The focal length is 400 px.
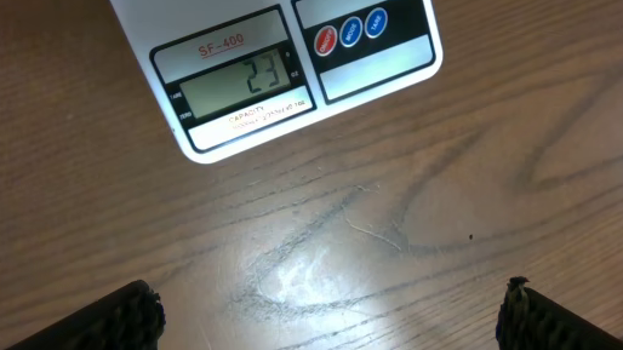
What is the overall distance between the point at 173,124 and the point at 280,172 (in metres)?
0.06

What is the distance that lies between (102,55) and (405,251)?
0.20 metres

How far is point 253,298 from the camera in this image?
23.8 cm

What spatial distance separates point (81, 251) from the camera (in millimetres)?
220

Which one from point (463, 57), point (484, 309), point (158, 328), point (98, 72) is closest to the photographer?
point (158, 328)

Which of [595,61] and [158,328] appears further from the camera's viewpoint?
[595,61]

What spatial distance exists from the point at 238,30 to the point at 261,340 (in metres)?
0.18

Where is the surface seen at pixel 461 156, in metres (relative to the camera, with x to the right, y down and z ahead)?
(0.095, -0.011, 0.243)

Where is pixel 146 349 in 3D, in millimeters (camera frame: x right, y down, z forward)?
(-40, 42, 98)

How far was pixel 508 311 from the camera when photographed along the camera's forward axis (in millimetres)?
99

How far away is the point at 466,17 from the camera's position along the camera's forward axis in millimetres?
230

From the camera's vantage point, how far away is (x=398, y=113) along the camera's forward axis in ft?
0.76

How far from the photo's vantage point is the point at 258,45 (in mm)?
196

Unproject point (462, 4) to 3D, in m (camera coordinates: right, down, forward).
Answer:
(0.090, -0.102, 0.228)

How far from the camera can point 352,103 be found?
0.21 meters

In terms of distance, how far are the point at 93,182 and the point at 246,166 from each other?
8.0 centimetres

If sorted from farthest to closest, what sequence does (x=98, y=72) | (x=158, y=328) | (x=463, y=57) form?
1. (x=463, y=57)
2. (x=98, y=72)
3. (x=158, y=328)

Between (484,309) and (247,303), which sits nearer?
(247,303)

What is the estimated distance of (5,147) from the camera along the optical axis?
206mm

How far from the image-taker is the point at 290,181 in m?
0.23

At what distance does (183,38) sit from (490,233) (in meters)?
0.22

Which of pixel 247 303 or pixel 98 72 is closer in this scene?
pixel 98 72
